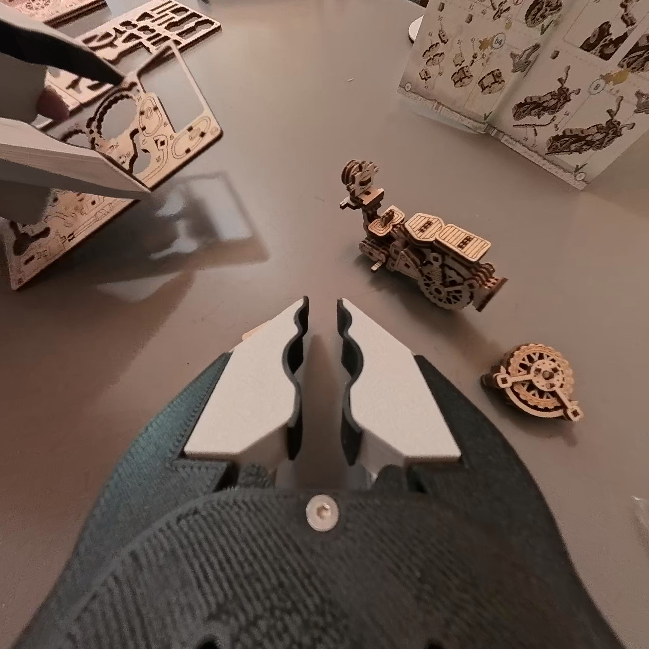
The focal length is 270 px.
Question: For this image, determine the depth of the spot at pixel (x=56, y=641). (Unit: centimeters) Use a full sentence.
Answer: The spot at pixel (x=56, y=641) lies at roughly 4 cm from the camera.

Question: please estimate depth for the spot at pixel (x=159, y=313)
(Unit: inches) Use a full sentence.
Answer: Seen from the camera, the spot at pixel (x=159, y=313) lies at a depth of 7 in.

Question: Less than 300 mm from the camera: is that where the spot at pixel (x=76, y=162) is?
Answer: Yes.

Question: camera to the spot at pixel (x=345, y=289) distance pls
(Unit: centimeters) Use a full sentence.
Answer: The spot at pixel (x=345, y=289) is at a depth of 18 cm.

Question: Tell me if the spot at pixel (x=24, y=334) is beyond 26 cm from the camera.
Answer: No.

